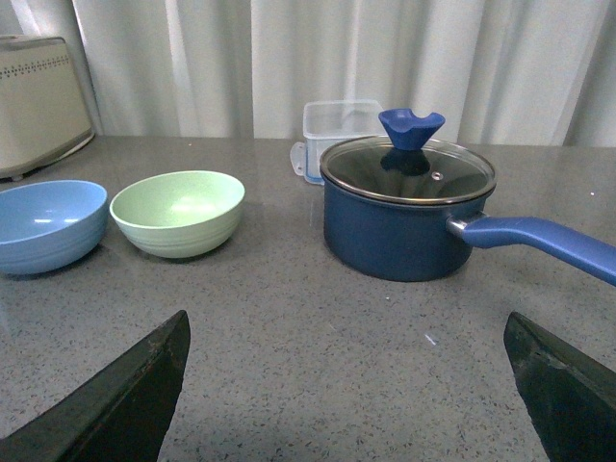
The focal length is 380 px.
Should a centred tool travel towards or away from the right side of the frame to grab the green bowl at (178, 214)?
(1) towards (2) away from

2

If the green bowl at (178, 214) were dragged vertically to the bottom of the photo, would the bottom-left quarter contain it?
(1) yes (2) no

1

